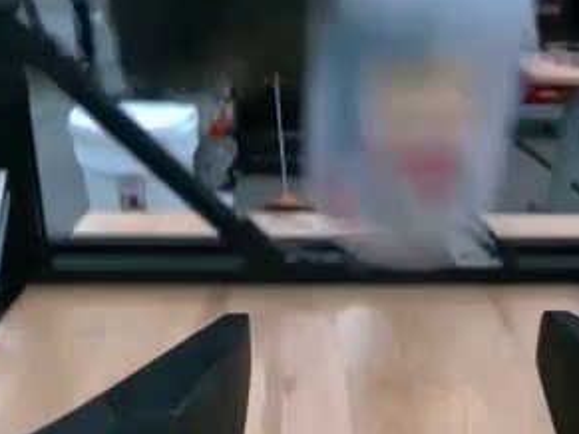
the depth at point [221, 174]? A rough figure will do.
3.16 m

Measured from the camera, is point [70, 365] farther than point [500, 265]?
no

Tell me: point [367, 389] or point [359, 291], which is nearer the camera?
point [367, 389]

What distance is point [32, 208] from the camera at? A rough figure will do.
0.57 m

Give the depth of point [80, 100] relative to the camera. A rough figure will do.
0.53 m

